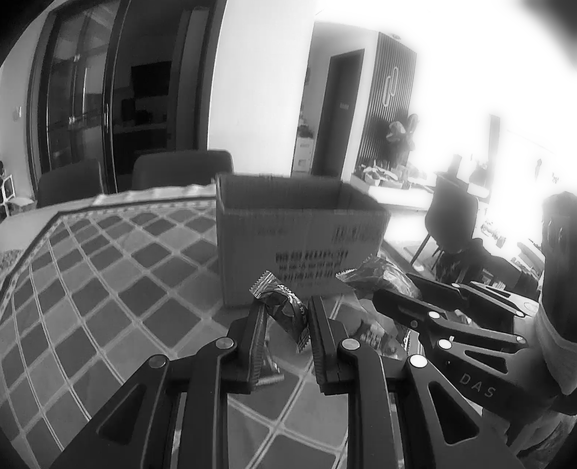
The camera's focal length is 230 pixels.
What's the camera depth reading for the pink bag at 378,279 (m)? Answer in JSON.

{"estimate_m": 0.145}

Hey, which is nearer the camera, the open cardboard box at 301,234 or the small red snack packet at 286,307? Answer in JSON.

{"estimate": "small red snack packet"}

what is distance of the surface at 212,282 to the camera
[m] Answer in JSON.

{"estimate_m": 0.343}

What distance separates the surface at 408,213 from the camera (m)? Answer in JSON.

{"estimate_m": 2.827}

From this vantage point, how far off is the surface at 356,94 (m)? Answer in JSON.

{"estimate_m": 2.385}

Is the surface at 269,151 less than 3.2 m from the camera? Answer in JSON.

{"estimate": true}

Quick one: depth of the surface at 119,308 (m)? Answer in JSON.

{"estimate_m": 0.256}

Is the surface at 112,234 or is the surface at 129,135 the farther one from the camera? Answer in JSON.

{"estimate": "surface at 129,135"}

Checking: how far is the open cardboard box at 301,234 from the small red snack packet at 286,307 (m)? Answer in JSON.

{"estimate_m": 0.157}

